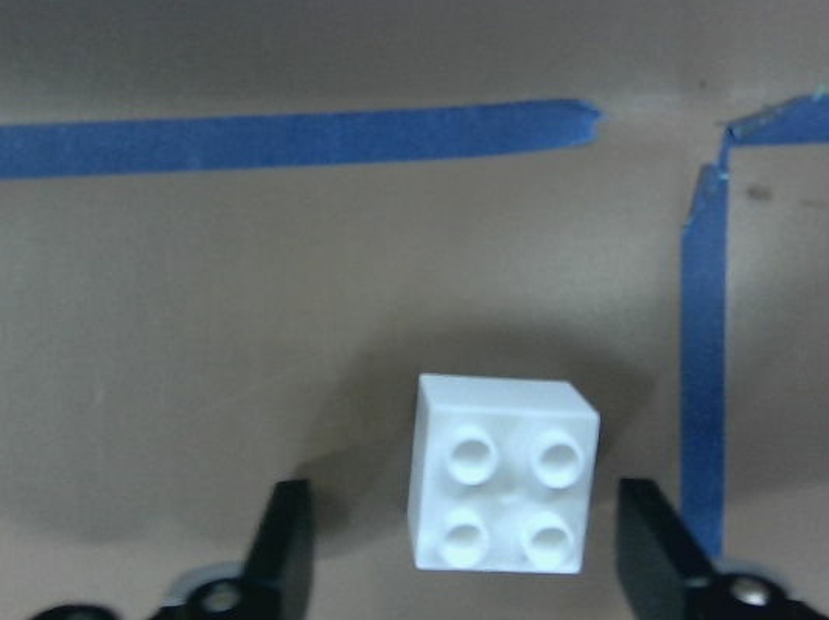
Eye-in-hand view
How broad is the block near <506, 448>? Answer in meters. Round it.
0.04 m

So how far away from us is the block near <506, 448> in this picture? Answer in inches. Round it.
6 in

